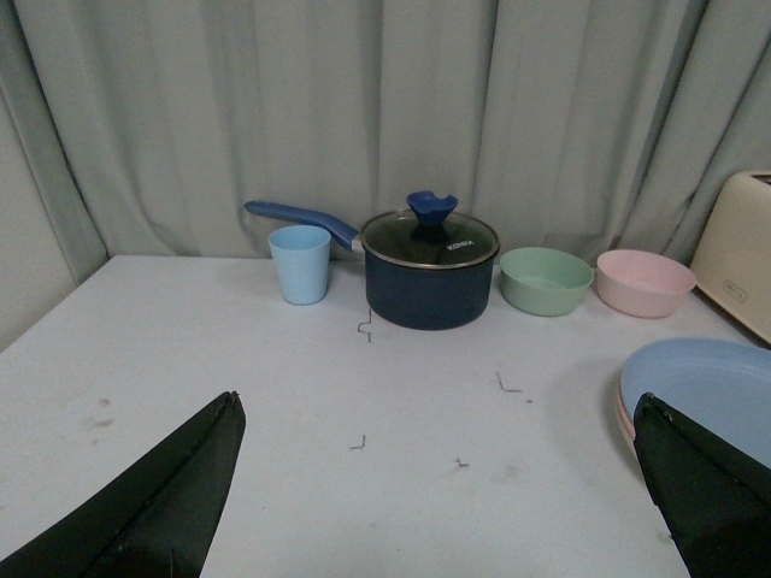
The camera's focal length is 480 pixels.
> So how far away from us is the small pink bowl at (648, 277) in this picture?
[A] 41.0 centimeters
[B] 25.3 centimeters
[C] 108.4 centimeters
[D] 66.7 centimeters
[D]
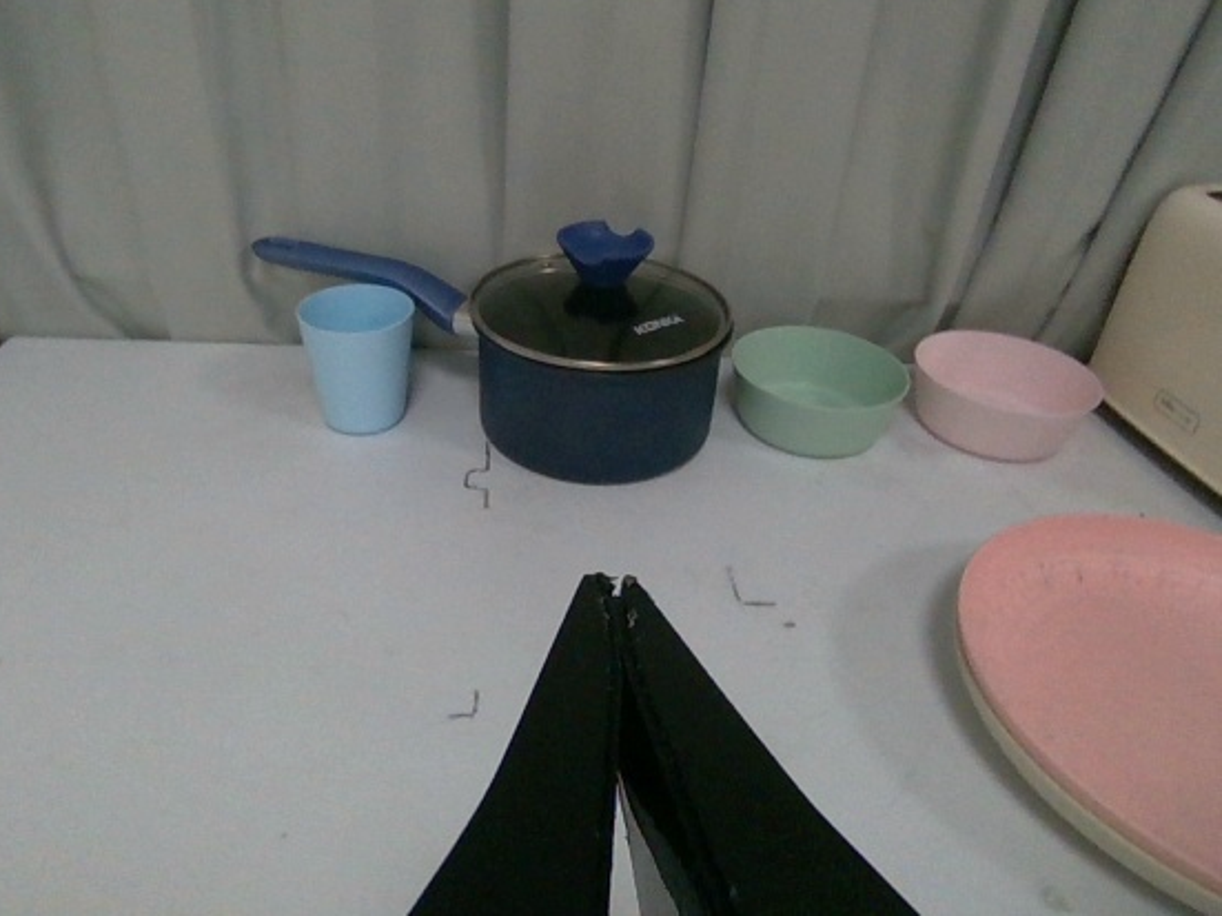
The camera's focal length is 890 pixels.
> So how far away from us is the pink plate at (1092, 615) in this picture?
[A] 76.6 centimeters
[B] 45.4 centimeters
[B]
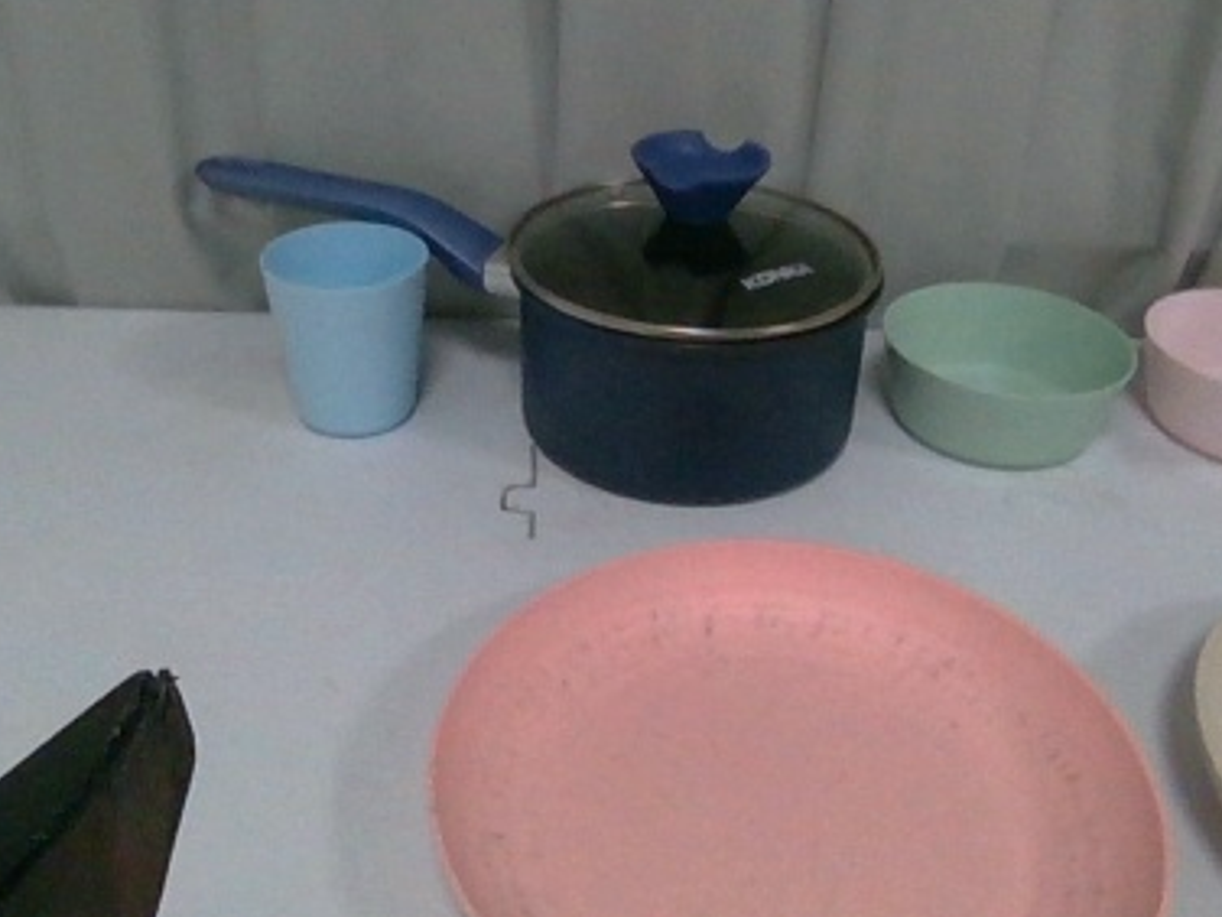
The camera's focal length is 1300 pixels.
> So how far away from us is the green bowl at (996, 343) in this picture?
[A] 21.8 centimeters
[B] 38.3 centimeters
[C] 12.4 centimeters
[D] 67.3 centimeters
[D]
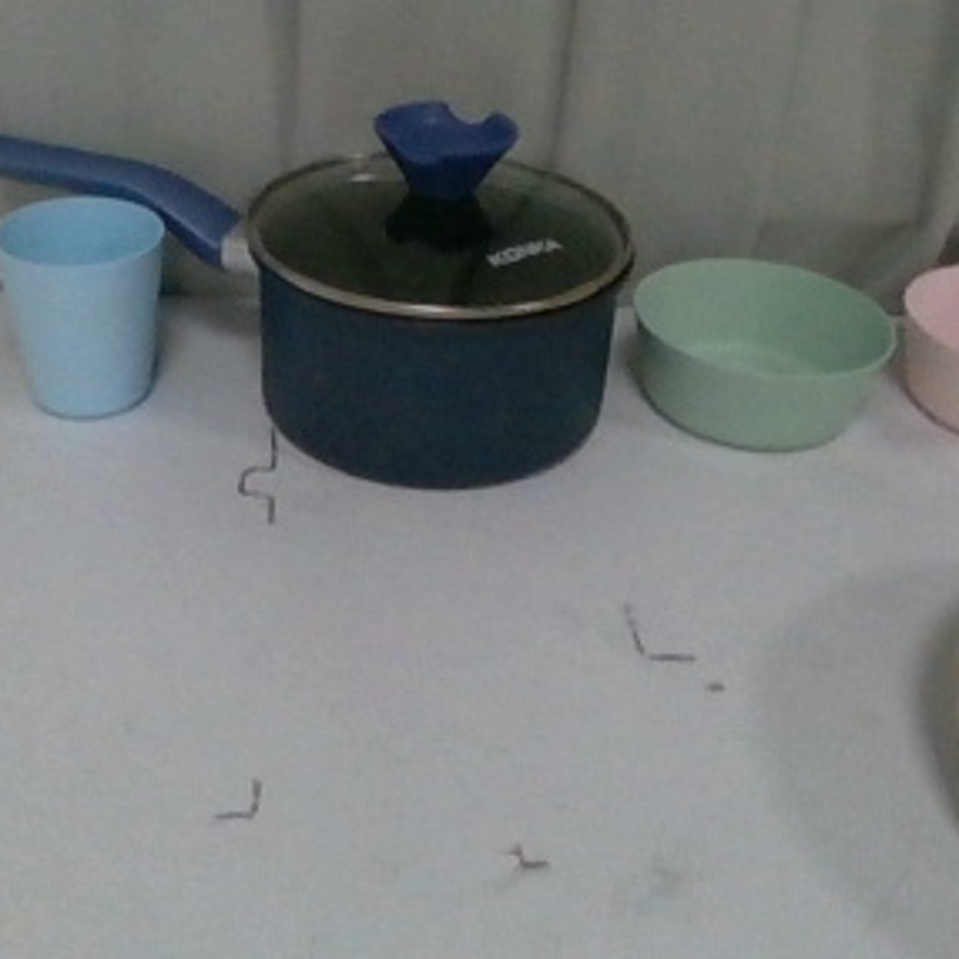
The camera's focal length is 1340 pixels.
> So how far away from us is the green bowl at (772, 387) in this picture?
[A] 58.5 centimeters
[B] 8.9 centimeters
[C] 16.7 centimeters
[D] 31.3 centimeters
[A]
